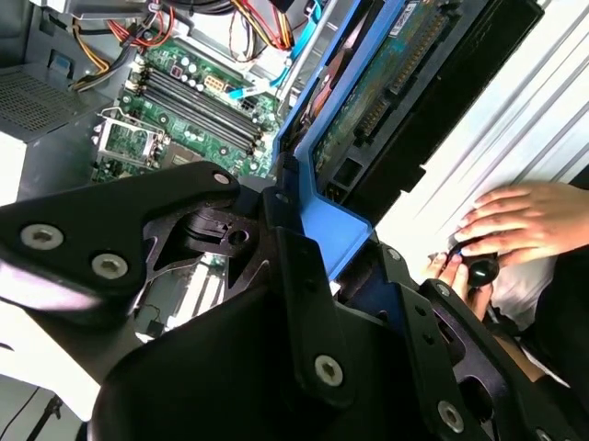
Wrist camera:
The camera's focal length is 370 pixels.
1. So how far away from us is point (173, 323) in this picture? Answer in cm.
39.8 centimetres
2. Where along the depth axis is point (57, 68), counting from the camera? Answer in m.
0.393 metres
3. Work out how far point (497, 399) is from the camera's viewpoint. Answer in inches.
3.6 inches
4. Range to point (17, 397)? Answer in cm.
123.3 centimetres
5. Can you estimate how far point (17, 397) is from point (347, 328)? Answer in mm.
1603 millimetres
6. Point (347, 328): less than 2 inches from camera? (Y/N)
N
